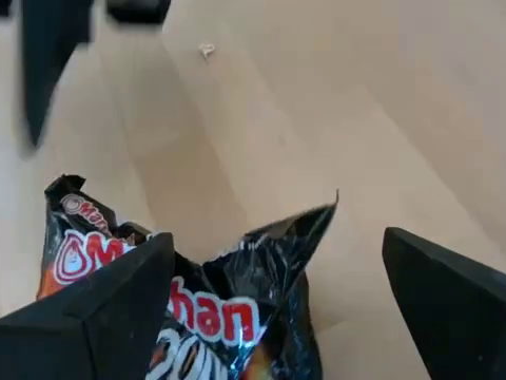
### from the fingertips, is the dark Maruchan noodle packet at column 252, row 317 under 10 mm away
No

